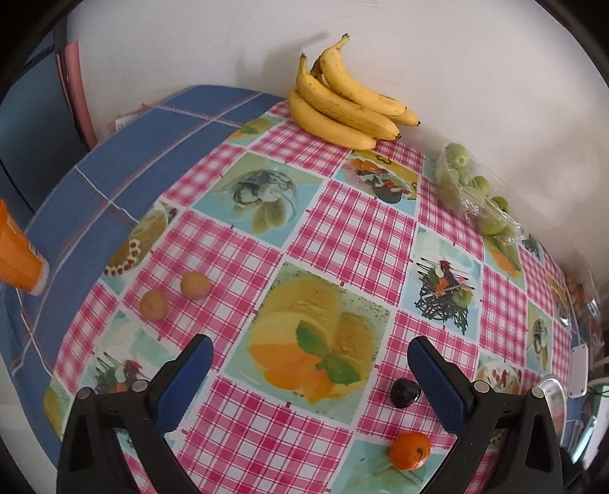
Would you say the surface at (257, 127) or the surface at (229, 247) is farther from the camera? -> surface at (257, 127)
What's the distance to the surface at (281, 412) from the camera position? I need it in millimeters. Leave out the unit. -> 162
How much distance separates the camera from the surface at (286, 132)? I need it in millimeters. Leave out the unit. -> 328
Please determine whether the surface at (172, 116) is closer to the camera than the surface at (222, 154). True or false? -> false
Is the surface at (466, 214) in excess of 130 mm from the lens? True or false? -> true
